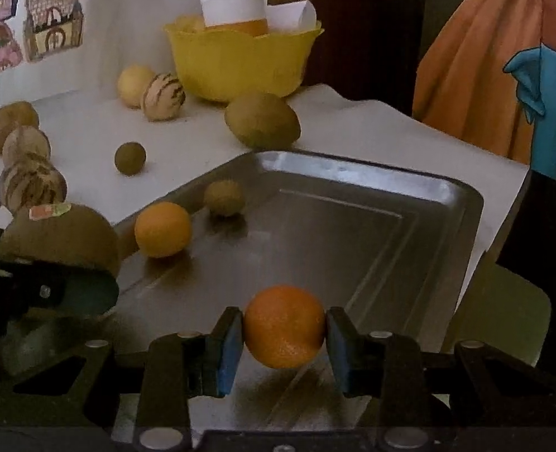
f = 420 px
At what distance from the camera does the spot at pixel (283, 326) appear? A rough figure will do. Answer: About 14 cm
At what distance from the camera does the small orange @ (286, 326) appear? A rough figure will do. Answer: About 14 cm
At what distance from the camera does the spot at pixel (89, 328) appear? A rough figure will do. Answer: About 20 cm
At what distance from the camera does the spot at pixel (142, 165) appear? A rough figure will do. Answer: About 35 cm
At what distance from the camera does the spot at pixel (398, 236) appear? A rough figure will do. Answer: About 27 cm
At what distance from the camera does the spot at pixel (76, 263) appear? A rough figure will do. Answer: About 16 cm
